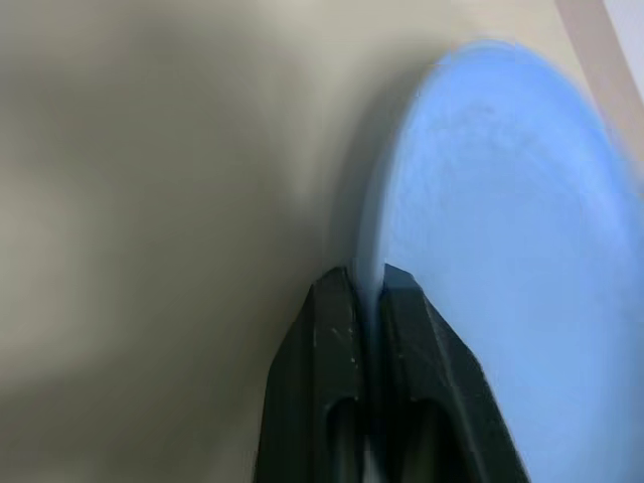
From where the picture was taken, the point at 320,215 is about 4.2 inches away.
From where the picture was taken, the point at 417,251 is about 4.4 inches away.
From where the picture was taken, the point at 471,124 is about 5.5 inches away.
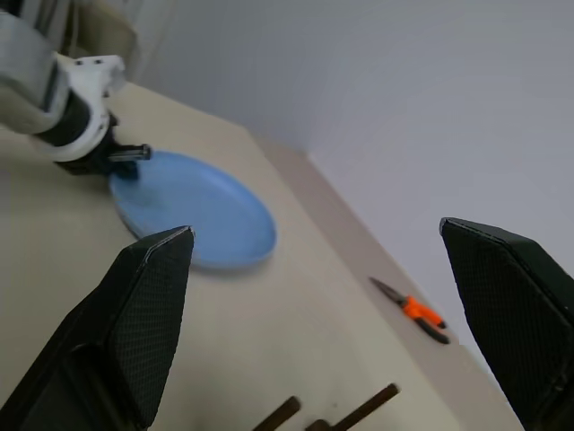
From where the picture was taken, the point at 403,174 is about 29.0 inches away.
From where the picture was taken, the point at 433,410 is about 16.3 inches away.
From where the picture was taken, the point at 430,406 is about 16.4 inches away.
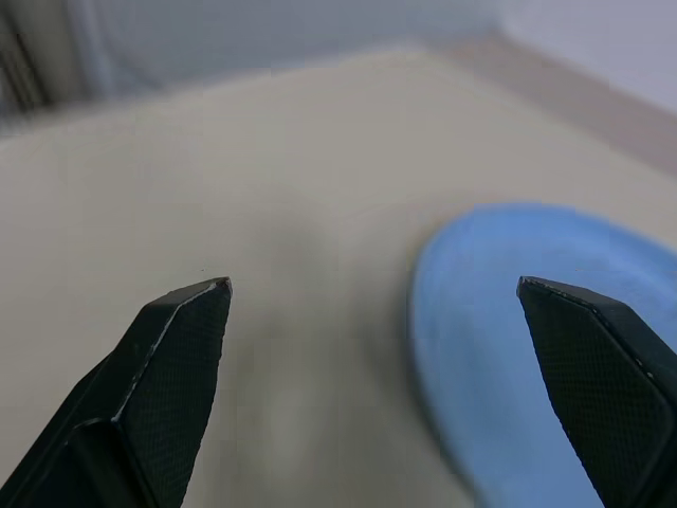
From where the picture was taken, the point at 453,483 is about 5.3 inches away.
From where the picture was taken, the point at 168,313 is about 2.9 inches away.
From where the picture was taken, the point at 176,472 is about 2.7 inches away.
